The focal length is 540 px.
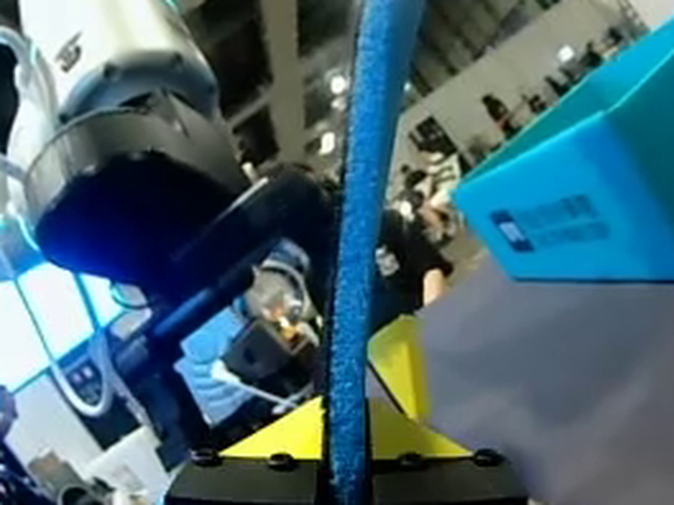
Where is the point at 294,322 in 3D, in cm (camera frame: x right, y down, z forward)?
(-24.5, 41.1, 311.8)

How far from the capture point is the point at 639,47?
1.836ft

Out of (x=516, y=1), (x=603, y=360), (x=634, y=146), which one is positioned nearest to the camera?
(x=634, y=146)

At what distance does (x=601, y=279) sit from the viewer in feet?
1.49

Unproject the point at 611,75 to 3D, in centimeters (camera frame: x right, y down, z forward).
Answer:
(37.8, -23.8, 64.1)

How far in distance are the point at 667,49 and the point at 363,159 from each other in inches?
24.91

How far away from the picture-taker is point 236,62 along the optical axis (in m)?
7.67

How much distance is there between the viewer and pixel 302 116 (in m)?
8.13

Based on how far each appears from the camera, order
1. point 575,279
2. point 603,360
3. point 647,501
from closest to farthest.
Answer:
point 647,501 → point 603,360 → point 575,279

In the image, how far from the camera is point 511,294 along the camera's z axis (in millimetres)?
622

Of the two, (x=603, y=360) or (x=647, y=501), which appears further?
(x=603, y=360)

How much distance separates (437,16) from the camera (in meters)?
7.70

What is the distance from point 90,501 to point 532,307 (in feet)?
12.86

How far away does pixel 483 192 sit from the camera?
567mm

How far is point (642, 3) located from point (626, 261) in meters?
6.28

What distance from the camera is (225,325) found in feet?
10.13

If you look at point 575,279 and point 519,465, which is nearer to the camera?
point 519,465

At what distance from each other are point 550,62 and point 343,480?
26.289 feet

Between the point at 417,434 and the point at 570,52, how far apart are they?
797.5 centimetres

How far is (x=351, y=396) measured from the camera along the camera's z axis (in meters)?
0.09

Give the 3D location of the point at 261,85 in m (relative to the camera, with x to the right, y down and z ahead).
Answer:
(-1.184, -2.589, 8.031)

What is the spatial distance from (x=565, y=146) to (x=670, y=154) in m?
0.08

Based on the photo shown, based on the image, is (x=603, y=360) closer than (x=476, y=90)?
Yes
